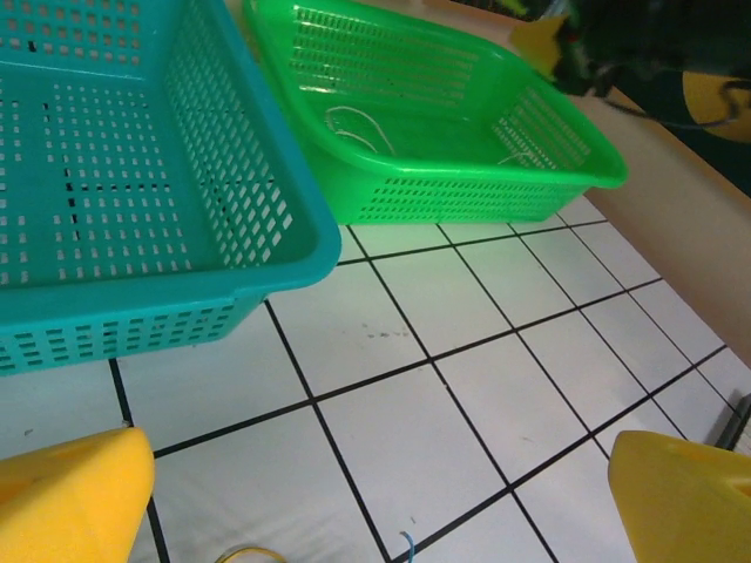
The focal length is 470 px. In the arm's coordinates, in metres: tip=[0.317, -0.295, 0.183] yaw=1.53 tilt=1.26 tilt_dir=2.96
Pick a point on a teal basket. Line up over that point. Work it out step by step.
Teal basket: pixel (162, 204)
Where the gripper would land: below the picture
Offset right in the picture ≈ -0.101 m
Offset up in the picture ≈ 0.233 m
Picture right, in the arm's axes = (cos(yaw), sin(yaw)) = (cos(1.53), sin(1.53)) = (0.041, 0.999)
Picture up, in the arm's axes = (-sin(yaw), cos(yaw)) = (-0.999, 0.041)
Move = offset right · picture right + offset up · picture up = -0.101 · (0.041, 0.999) + 0.233 · (-0.999, 0.041) = (-0.237, -0.091) m
New position = tip + move = (0.317, -0.295) + (-0.237, -0.091) = (0.080, -0.386) m
Distance to move = √((-0.237)² + (-0.091)²) = 0.254 m
Lined up before the move (within 0.02 m)? 0.254 ≥ 0.02, so no
